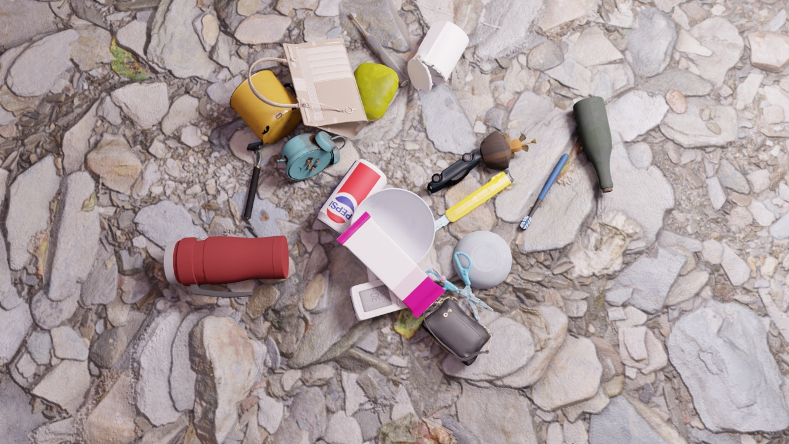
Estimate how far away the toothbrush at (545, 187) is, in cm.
103.8
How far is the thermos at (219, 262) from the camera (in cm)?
98.3
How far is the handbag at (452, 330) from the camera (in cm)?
97.5
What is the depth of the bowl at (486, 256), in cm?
100.3
